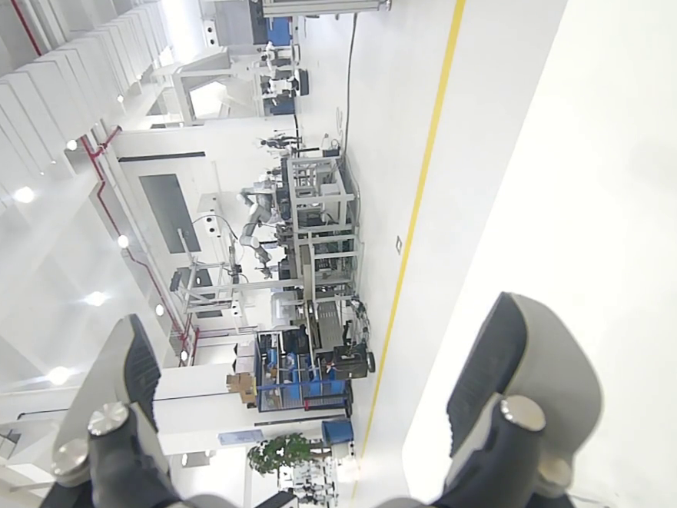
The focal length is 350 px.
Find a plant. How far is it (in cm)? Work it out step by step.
Pixel: (289, 449)
Endpoints: (248, 463), (309, 442)
Apparent span = √((309 − 248)² + (463 − 442)²) = 65 px
Real span ≈ 116.3 cm
Distance = focal length × real span / apparent span = 350 × 116.3 / 65 = 626.2 cm
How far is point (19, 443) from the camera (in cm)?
468.4
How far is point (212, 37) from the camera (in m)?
5.683
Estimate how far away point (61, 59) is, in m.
3.610
